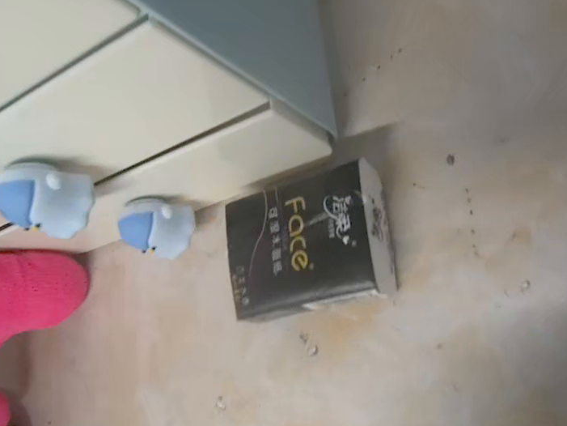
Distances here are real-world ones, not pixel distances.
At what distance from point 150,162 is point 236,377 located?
0.097 metres

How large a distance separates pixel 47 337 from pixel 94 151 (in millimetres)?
166

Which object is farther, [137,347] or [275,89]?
[137,347]

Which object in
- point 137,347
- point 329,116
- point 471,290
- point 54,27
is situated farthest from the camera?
point 137,347

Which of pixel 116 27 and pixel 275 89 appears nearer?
pixel 116 27

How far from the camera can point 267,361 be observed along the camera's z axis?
232 mm

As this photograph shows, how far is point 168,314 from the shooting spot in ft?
0.868

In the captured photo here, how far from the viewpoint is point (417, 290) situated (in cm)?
20.4

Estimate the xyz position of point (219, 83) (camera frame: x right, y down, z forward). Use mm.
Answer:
(-19, -34, 167)

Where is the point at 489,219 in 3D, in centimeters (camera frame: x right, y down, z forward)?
(7.4, 0.4, 19.6)

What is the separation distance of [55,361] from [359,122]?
8.21 inches

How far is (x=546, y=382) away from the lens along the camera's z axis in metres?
0.177

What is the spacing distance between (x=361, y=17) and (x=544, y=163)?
9.4 centimetres

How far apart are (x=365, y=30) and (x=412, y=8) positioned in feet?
0.064

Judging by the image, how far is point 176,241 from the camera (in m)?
0.238

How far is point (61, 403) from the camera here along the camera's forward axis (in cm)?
29.5

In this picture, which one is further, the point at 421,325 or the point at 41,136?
the point at 421,325

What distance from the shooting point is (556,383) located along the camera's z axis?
176 mm

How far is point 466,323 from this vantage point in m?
0.193

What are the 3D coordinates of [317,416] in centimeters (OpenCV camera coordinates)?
(1.4, 7.9, 21.6)

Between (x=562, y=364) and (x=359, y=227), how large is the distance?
0.080m

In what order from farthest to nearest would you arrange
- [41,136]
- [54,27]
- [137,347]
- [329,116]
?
[137,347], [329,116], [41,136], [54,27]

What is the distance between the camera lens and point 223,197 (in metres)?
0.245
